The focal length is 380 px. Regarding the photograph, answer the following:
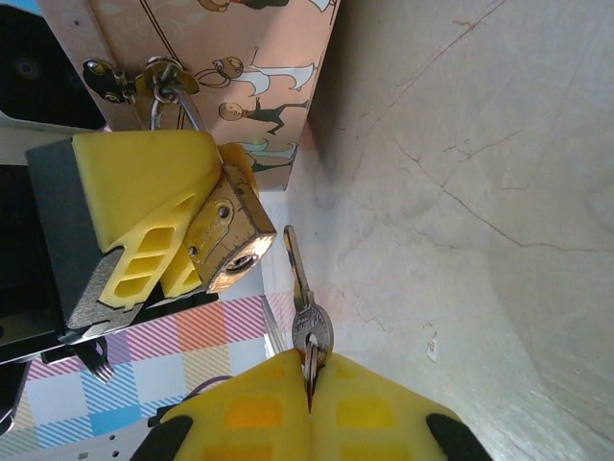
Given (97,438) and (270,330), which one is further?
(270,330)

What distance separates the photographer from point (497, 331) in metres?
0.09

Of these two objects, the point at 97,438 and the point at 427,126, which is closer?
the point at 427,126

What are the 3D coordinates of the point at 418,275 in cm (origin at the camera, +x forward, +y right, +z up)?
(12.5, 3.9, -1.4)

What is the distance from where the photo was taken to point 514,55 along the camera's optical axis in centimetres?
7.6

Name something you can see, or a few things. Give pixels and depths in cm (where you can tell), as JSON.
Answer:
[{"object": "latch", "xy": [112, 77], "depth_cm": 12.0}, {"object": "pink box", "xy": [245, 58]}, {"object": "key", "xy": [301, 289]}, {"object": "padlock", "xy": [228, 230], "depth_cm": 10.2}]

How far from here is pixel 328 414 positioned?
64 mm

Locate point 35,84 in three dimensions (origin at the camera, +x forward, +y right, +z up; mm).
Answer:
(146, -104, 58)

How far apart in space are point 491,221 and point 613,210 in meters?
0.03

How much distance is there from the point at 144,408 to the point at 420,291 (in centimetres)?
74.5

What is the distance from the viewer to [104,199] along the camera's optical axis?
9.7 cm

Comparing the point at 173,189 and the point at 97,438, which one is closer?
the point at 173,189

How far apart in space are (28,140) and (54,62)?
33mm

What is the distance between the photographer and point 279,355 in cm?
8.8

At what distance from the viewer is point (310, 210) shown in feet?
0.85

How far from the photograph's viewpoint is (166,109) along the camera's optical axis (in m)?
0.13

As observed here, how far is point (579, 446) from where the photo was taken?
7.3cm

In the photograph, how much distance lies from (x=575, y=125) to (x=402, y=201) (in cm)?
6.6
